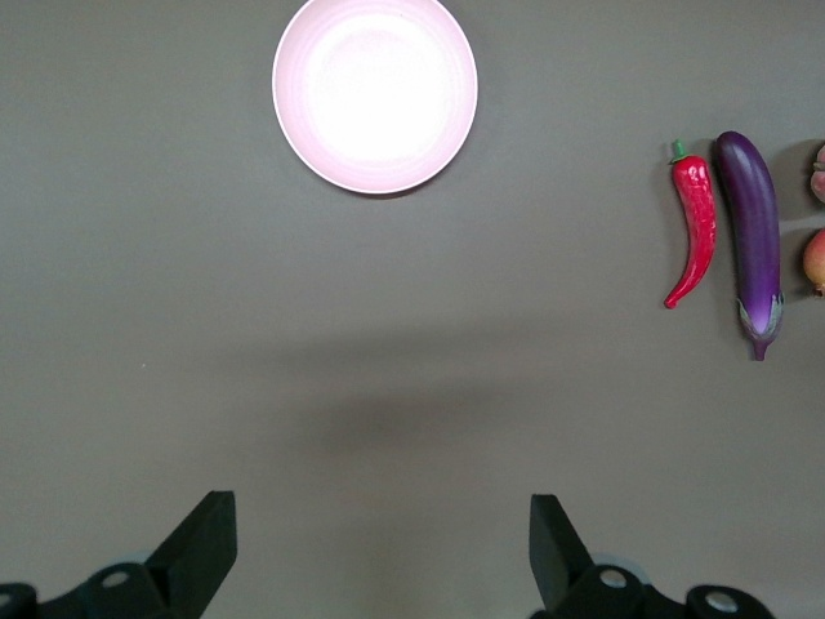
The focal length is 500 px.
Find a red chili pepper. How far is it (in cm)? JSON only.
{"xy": [691, 177], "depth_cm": 50.8}
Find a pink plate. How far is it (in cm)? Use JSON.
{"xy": [377, 80], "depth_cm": 49.4}
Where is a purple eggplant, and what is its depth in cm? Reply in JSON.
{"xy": [740, 164], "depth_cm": 49.8}
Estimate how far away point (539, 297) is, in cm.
54.5
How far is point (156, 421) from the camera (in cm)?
55.3
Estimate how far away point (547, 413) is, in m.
0.568
